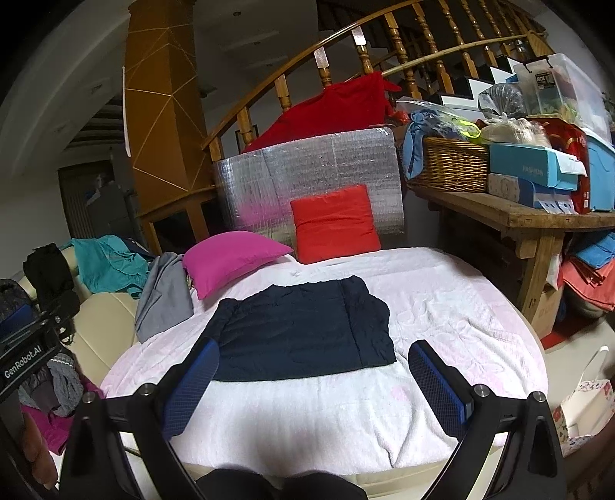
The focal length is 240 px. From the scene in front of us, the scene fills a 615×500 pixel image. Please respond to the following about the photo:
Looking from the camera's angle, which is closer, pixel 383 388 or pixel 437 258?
pixel 383 388

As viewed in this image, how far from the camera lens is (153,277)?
847 mm

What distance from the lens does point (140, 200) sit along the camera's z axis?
1072 mm

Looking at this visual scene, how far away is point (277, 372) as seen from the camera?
0.47 metres

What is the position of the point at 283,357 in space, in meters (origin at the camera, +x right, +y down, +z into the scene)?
(-0.058, 0.179, 0.466)

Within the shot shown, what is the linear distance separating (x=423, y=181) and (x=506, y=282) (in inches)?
21.33

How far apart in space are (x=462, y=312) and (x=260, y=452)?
1.865ft

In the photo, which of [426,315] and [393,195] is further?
[393,195]

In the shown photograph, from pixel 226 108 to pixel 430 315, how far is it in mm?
4595

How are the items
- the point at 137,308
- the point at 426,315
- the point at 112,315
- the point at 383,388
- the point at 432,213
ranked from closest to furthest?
the point at 383,388, the point at 426,315, the point at 112,315, the point at 137,308, the point at 432,213

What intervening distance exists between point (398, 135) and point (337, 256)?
631 millimetres

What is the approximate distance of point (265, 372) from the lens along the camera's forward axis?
1.545 feet

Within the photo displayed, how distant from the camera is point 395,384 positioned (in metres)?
0.40

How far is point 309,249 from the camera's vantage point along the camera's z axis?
3.632 ft

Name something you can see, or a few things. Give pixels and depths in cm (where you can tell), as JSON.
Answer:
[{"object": "wooden table", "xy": [538, 219]}, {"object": "wicker basket", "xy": [450, 165], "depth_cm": 71.4}]

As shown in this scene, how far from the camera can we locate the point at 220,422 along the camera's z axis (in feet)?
1.26

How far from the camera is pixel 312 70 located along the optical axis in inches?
122.41

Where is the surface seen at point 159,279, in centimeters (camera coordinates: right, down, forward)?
(-66.2, 3.4, 87.5)
